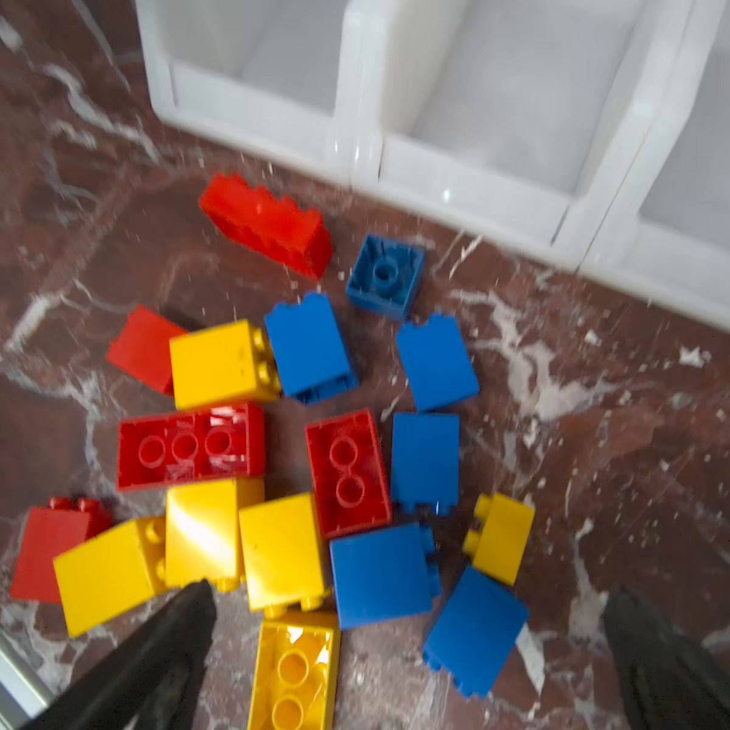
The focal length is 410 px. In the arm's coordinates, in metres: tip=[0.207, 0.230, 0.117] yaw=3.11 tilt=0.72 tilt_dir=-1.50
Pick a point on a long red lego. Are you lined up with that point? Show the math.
Long red lego: pixel (266, 224)
Going straight down, the gripper lands at: (416, 546)
Gap right in the picture ≈ -0.074 m
Gap up in the picture ≈ 0.143 m
Picture right, in the arm's axes = (cos(yaw), sin(yaw)) = (cos(3.11), sin(3.11)) = (-1.000, 0.032)
Picture up, in the arm's axes = (-sin(yaw), cos(yaw)) = (-0.032, -1.000)
Move = gap right * picture right + gap up * picture up = -0.074 * (-1.000, 0.032) + 0.143 * (-0.032, -1.000) = (0.069, -0.145) m
Goal = tip + move = (0.207, 0.230) + (0.069, -0.145) = (0.276, 0.085) m
Distance to move = sqrt(0.069^2 + (-0.145)^2) = 0.161 m
Lined up (within 0.02 m)? 0.161 >= 0.02, so no
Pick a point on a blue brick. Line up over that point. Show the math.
Blue brick: pixel (315, 368)
Going straight down, the gripper lands at: (416, 546)
Gap right in the picture ≈ -0.046 m
Gap up in the picture ≈ 0.072 m
Picture right, in the arm's axes = (cos(yaw), sin(yaw)) = (cos(3.11), sin(3.11)) = (-1.000, 0.032)
Picture up, in the arm's axes = (-sin(yaw), cos(yaw)) = (-0.032, -1.000)
Move = gap right * picture right + gap up * picture up = -0.046 * (-1.000, 0.032) + 0.072 * (-0.032, -1.000) = (0.044, -0.073) m
Goal = tip + move = (0.207, 0.230) + (0.044, -0.073) = (0.251, 0.157) m
Distance to move = sqrt(0.044^2 + (-0.073)^2) = 0.085 m
Lined up to begin with (within 0.02 m)? 0.085 >= 0.02, so no
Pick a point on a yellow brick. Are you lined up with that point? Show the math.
Yellow brick: pixel (112, 571)
Going straight down, the gripper lands at: (416, 546)
Gap right in the picture ≈ -0.131 m
Gap up in the picture ≈ -0.009 m
Picture right, in the arm's axes = (cos(yaw), sin(yaw)) = (cos(3.11), sin(3.11)) = (-1.000, 0.032)
Picture up, in the arm's axes = (-sin(yaw), cos(yaw)) = (-0.032, -1.000)
Move = gap right * picture right + gap up * picture up = -0.131 * (-1.000, 0.032) + (-0.009) * (-0.032, -1.000) = (0.131, 0.005) m
Goal = tip + move = (0.207, 0.230) + (0.131, 0.005) = (0.338, 0.235) m
Distance to move = sqrt(0.131^2 + 0.005^2) = 0.131 m
Lined up (within 0.02 m)? 0.131 >= 0.02, so no
